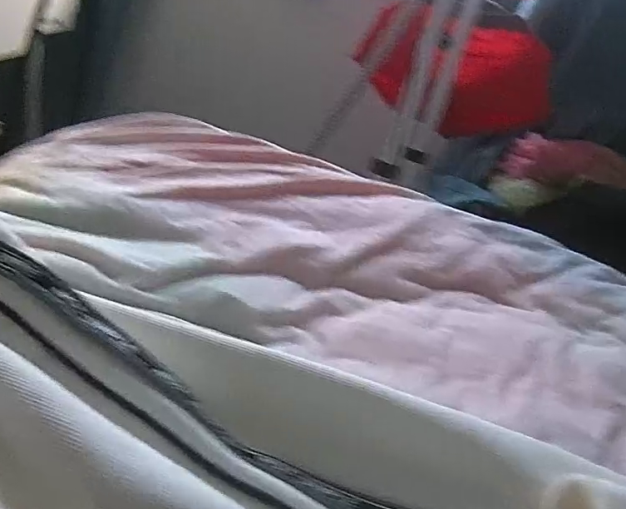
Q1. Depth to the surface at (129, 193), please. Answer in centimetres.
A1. Somewhere near 50cm.

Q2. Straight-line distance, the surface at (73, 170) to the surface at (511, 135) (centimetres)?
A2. ~107cm

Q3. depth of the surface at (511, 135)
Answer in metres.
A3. 1.36m or so.

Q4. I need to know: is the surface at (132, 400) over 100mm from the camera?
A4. yes

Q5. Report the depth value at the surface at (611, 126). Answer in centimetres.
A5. The camera is 144cm from the surface at (611, 126).

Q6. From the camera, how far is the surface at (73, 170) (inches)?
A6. 22in, roughly.

